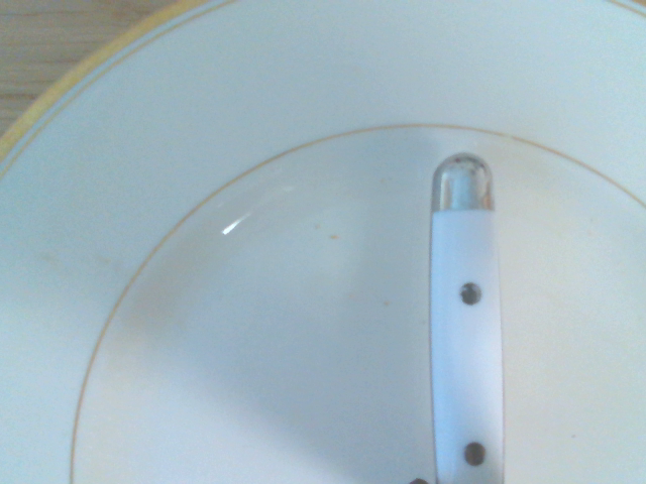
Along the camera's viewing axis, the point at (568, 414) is 5.7 in out.
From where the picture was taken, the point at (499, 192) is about 5.8 in away.
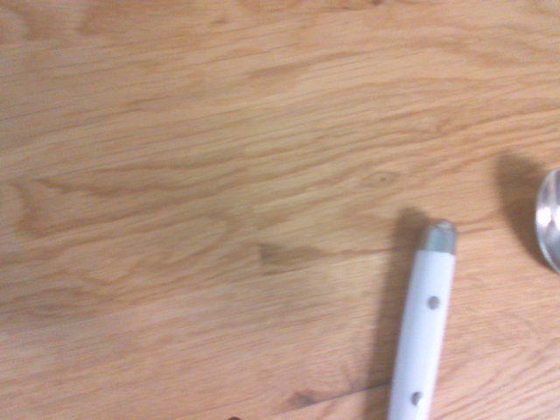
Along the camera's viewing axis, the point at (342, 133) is 8.3 in out.
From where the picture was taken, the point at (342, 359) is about 7.8 in away.
